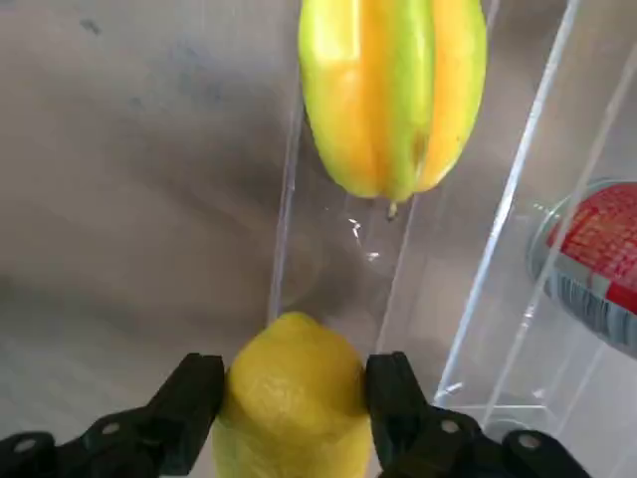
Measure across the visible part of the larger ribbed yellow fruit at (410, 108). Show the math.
Real size ≈ 6.8 cm
Opposite edges: (306, 108), (479, 108)
Apparent size = 479 - 306 = 173 px
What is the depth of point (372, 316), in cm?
24.1
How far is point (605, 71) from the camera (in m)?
0.20
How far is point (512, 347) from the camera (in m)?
0.27
